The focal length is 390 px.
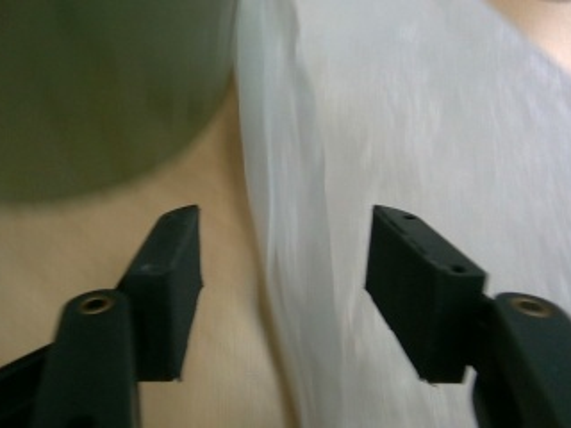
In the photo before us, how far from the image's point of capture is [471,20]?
9.66 inches

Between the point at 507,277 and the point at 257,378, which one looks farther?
the point at 507,277

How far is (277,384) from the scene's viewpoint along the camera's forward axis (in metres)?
0.118

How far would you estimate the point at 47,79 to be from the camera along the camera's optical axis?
3.86 inches

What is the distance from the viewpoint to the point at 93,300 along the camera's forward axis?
0.207 feet

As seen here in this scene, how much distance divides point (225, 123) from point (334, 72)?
2.67 inches

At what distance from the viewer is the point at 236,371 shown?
118mm

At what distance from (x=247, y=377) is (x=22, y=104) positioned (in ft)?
0.335

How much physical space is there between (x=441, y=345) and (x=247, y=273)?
2.90 inches

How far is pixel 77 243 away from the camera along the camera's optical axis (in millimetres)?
131

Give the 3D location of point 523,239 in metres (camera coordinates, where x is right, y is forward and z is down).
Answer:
(0.093, 0.160, 0.010)

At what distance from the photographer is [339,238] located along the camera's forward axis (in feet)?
0.488

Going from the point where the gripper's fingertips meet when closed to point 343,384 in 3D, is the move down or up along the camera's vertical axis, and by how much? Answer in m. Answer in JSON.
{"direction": "down", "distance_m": 0.046}

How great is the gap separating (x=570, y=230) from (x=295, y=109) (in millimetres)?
124

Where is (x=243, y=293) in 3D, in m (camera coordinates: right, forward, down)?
(-0.014, 0.132, 0.027)

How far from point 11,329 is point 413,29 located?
245 millimetres

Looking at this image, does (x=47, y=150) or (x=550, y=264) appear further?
(x=550, y=264)

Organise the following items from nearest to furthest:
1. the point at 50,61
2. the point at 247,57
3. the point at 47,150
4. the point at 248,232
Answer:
1. the point at 50,61
2. the point at 47,150
3. the point at 248,232
4. the point at 247,57

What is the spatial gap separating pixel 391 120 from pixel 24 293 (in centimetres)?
16.7

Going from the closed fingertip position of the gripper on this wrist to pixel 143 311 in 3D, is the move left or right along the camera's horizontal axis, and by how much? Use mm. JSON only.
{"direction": "left", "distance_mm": 24}

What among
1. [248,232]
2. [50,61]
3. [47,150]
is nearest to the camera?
[50,61]

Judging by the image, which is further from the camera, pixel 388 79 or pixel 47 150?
pixel 388 79

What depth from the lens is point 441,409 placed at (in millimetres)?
122

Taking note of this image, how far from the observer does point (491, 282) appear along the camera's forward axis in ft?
0.485

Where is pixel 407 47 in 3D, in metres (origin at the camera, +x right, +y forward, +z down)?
(0.067, 0.222, -0.093)

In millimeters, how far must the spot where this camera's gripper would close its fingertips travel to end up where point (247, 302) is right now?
31

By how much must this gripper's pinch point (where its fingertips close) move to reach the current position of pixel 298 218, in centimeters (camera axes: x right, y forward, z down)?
(0.6, 3.8, -0.5)
